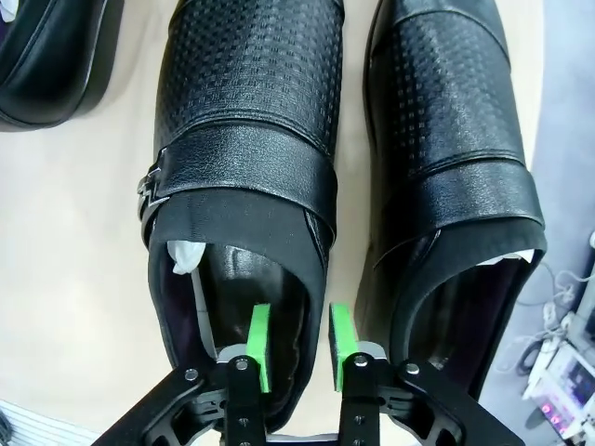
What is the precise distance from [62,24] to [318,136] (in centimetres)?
12.0

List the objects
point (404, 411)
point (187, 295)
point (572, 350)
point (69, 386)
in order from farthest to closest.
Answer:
point (572, 350), point (69, 386), point (187, 295), point (404, 411)

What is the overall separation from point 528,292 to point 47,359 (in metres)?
1.756

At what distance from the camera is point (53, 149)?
6.71 inches

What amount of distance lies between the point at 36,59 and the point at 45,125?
47 mm

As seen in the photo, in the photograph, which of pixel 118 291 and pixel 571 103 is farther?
pixel 571 103

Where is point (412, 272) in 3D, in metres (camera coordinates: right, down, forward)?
(0.044, 0.017, 0.125)

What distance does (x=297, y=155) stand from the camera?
0.366 feet

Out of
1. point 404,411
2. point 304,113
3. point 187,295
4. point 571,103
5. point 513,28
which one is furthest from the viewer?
point 571,103

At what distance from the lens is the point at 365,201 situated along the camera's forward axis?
20.0cm

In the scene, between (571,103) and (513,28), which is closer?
(513,28)

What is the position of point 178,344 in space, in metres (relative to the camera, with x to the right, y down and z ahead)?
(-0.052, 0.050, 0.136)

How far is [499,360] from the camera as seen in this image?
4.893 ft

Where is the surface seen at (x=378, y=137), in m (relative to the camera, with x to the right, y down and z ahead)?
(0.041, -0.047, 0.165)

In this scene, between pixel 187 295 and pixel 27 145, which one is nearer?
pixel 187 295

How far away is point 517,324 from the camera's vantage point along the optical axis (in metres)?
1.416

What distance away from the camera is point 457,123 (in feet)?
0.407

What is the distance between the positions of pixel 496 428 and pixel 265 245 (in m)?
0.086

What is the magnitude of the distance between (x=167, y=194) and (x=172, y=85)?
5.4 centimetres

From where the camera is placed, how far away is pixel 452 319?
0.611 feet

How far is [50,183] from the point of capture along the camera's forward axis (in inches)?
7.00

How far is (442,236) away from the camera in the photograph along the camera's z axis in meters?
0.117

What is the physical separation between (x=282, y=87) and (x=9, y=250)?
235mm
